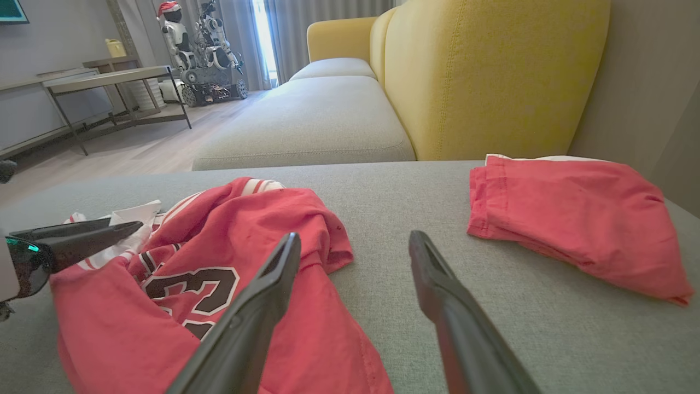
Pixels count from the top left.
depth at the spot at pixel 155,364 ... 6 in
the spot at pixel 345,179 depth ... 15 in
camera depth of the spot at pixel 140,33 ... 122 in
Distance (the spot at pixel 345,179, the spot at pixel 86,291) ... 12 in
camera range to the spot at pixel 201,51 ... 115 in
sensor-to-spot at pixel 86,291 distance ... 8 in
